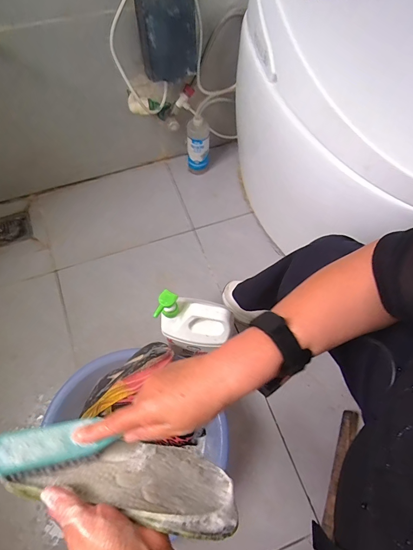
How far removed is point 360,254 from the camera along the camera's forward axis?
0.32 metres

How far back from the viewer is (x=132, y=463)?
32.3 centimetres

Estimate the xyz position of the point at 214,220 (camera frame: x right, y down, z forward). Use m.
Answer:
(0.024, -0.154, 0.994)

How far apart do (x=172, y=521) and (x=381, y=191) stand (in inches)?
21.07

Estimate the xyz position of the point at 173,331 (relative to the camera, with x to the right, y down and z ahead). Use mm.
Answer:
(-63, 112, 621)

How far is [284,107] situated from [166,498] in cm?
63.3

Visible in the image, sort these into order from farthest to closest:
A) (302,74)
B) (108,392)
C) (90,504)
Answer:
(108,392) → (302,74) → (90,504)

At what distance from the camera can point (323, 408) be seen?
74.8 cm

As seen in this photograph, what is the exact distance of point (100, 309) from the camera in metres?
0.86

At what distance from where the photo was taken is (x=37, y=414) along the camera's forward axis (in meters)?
0.72

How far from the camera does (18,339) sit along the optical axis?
31.37 inches

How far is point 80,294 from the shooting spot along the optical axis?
2.829 ft

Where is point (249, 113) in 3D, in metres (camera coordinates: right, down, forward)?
(0.102, -0.370, 0.812)

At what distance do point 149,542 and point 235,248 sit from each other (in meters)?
0.75

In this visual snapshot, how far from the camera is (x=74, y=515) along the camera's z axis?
26.4cm

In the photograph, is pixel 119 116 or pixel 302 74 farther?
pixel 119 116

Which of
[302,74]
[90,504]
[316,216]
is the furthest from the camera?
[316,216]

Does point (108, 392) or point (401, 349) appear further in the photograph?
point (108, 392)

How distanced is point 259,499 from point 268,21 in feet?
3.01

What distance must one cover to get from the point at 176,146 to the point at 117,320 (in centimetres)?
56.2

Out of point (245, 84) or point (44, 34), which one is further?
point (245, 84)

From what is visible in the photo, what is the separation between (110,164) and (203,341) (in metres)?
0.66

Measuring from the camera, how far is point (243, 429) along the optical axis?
28.06 inches
